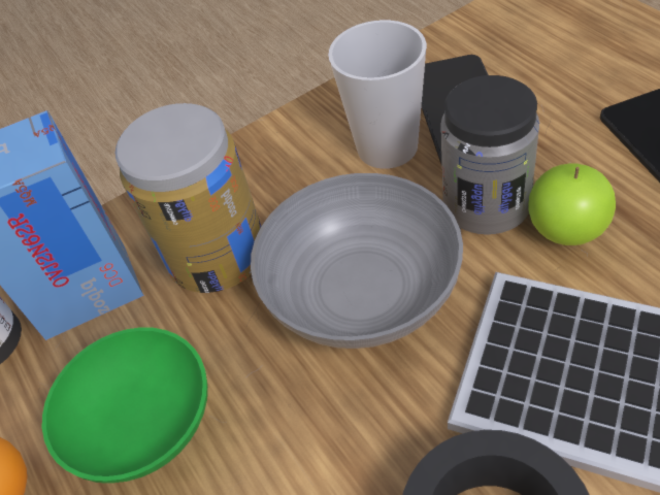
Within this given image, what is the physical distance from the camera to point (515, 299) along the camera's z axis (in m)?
0.530

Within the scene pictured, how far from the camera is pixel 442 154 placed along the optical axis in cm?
55.9

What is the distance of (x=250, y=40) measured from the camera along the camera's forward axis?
2.216 m

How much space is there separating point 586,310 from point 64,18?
92.79 inches

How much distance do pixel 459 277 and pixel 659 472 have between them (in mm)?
197

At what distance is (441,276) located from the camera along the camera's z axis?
1.798 ft

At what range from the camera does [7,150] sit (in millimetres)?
499

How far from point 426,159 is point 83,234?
0.995ft

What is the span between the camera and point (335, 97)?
73.0cm

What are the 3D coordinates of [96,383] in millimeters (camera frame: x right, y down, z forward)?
(-173, 101, 541)

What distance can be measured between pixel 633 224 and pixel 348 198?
229mm

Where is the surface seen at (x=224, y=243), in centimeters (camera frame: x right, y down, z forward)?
(-8.0, -0.3, 55.1)

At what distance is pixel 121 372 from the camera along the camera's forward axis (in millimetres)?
548

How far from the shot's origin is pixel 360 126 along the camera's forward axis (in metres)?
0.619

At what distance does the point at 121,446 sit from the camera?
0.514m

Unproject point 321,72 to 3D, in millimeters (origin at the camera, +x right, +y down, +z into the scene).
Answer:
(-25, -496, 2069)

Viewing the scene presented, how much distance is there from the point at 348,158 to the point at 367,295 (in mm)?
160
